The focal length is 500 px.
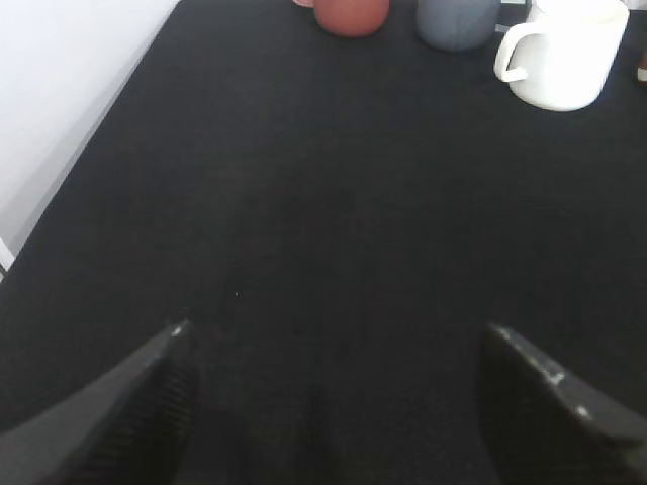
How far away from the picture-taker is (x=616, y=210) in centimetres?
39.5

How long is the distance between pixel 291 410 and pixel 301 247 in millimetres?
121

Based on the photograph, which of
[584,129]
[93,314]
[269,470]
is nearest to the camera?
[269,470]

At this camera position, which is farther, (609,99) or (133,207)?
(609,99)

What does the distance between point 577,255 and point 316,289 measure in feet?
0.63

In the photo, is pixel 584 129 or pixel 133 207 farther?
pixel 584 129

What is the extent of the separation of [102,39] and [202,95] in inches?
5.32

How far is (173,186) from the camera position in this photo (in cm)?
41.0

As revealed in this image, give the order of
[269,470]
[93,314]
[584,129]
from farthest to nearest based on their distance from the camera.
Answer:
1. [584,129]
2. [93,314]
3. [269,470]

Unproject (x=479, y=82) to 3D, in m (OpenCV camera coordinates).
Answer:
(0.161, -0.149, 0.518)

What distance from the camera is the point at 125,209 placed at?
392 mm

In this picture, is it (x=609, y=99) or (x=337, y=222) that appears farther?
(x=609, y=99)

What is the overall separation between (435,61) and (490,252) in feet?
0.89

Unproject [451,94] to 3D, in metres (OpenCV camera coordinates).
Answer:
(0.129, -0.132, 0.503)

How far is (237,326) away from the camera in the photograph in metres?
0.32

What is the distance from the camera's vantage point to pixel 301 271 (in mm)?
352

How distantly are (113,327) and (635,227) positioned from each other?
0.38m

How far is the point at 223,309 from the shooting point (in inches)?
13.00

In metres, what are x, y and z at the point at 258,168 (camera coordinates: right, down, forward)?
(-0.056, -0.049, 0.426)

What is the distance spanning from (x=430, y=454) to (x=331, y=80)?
1.230ft

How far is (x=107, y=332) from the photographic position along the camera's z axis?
1.046ft

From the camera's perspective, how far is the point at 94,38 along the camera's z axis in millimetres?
520

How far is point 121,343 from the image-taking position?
314 mm
